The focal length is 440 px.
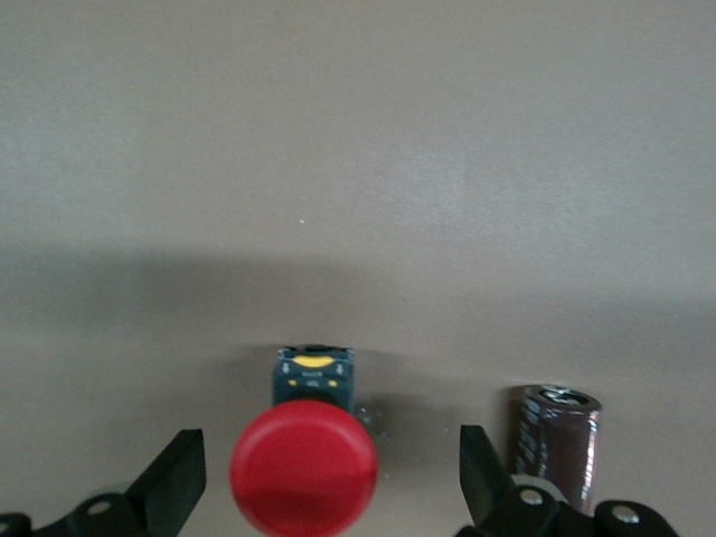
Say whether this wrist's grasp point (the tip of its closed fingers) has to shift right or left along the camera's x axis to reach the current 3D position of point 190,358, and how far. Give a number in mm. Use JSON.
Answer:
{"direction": "left", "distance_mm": 61}

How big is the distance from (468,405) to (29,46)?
229mm

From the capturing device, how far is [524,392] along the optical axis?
0.19 meters

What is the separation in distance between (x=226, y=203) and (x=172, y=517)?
0.11 metres

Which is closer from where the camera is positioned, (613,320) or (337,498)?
(337,498)

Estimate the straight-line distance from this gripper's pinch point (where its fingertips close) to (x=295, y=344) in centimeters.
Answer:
4.1

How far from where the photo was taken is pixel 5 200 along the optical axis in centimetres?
17.1

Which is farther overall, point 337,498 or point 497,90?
point 497,90

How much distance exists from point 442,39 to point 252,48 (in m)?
0.08

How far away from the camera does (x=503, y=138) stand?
0.18 m

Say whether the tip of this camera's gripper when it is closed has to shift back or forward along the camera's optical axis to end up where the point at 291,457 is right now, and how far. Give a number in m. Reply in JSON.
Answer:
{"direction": "back", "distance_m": 0.055}

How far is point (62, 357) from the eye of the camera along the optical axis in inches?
6.96

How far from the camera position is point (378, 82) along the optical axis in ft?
0.58

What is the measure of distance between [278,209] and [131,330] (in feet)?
0.26

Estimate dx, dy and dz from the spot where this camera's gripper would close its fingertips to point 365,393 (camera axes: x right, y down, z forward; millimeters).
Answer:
(12, -11, 22)

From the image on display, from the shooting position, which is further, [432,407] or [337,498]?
[432,407]

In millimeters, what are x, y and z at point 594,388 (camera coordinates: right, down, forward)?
(104, 52, 192)

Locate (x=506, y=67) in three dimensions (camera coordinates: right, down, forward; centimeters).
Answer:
(6.0, -8.5, 17.9)

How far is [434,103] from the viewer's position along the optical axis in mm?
178

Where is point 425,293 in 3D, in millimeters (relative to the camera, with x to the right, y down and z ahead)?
(27, 9, 184)

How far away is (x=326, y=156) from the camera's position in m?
0.18

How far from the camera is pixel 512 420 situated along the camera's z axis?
19.1 centimetres

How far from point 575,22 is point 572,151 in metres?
0.05

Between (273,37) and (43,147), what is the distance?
0.332 feet

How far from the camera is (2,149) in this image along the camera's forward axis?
16.9 centimetres
